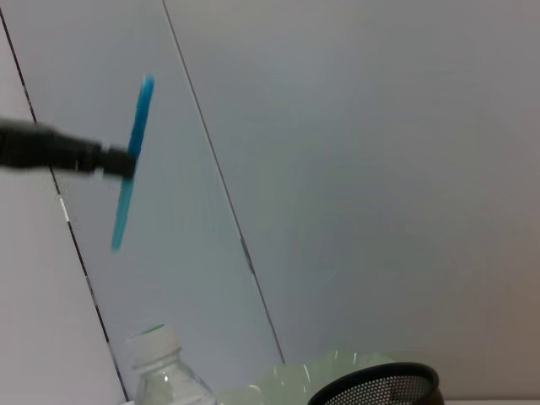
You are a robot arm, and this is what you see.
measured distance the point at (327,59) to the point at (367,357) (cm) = 31
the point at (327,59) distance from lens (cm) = 50
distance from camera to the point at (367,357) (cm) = 54
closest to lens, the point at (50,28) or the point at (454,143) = point at (454,143)
